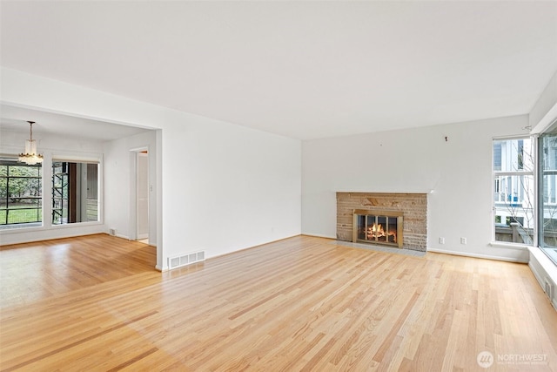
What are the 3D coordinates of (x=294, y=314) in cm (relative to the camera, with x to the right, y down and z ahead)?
(17, 134, 290)

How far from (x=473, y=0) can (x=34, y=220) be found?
365 inches

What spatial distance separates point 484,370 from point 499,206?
4139mm

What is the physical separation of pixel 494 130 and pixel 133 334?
6.25 m

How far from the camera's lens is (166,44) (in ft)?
8.03

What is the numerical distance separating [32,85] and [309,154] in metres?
5.64

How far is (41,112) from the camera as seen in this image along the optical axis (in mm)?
4645

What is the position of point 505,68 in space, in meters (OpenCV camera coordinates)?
(2.40, -1.24, 2.94)

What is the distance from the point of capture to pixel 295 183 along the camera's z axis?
7.43 meters

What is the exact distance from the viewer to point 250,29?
220 centimetres

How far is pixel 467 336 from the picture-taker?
2469mm

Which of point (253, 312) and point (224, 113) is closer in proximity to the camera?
point (253, 312)

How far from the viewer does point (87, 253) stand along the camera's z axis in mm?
5602

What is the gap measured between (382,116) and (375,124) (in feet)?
2.05

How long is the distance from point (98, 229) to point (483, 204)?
925cm

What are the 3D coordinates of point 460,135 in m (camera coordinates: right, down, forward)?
(3.50, -0.97, 5.33)

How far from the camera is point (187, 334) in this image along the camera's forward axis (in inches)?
98.0

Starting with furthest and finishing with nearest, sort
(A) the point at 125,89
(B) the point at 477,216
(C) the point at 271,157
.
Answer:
(C) the point at 271,157, (B) the point at 477,216, (A) the point at 125,89

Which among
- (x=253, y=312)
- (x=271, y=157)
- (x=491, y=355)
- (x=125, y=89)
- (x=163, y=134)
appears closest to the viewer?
(x=491, y=355)

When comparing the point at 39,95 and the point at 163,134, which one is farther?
the point at 163,134

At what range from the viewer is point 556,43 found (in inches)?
95.3

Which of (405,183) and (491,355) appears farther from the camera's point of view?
(405,183)

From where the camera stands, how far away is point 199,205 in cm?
499
